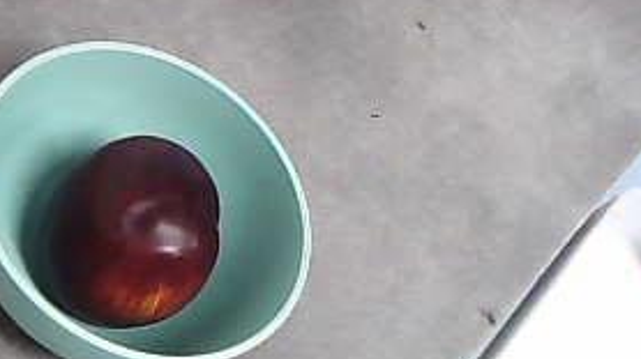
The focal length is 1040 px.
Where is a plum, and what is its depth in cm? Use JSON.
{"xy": [134, 231], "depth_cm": 33.9}
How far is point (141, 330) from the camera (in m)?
0.375
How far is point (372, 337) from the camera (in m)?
0.432
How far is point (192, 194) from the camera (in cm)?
35.0
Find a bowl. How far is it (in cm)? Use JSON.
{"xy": [14, 130], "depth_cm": 36.1}
